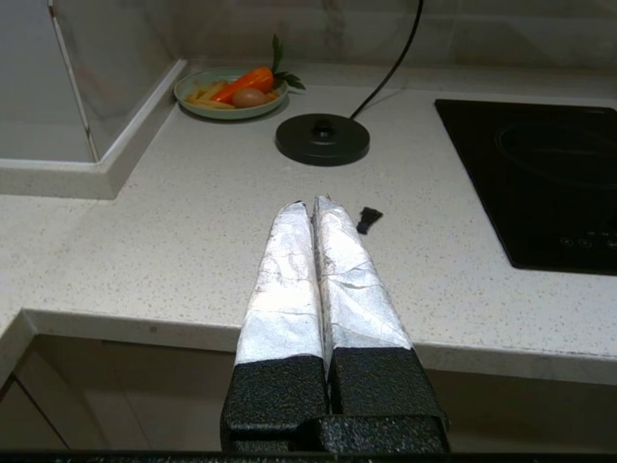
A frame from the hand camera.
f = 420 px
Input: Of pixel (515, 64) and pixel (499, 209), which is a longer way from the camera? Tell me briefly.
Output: Pixel (515, 64) is deeper.
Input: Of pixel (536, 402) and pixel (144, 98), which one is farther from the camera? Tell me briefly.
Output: It would be pixel (144, 98).
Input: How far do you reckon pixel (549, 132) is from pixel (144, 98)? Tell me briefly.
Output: Roughly 64.2 cm in a straight line.
